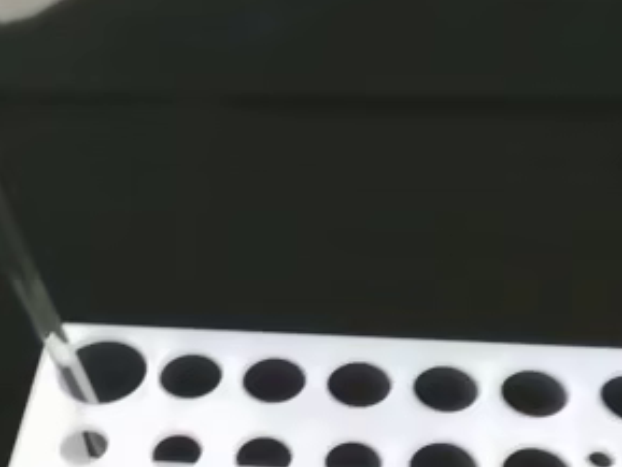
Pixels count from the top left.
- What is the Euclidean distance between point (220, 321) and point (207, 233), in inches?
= 2.2
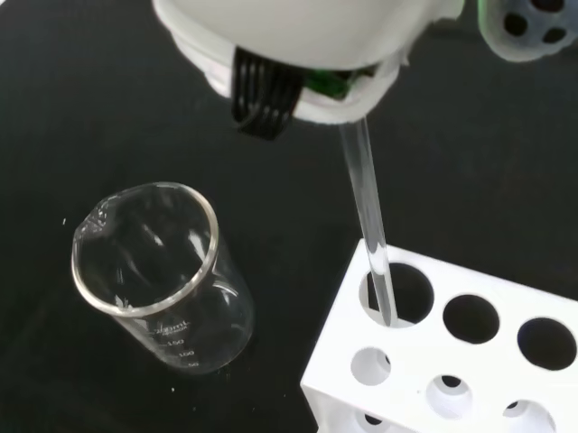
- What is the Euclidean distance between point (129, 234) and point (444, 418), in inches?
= 6.7
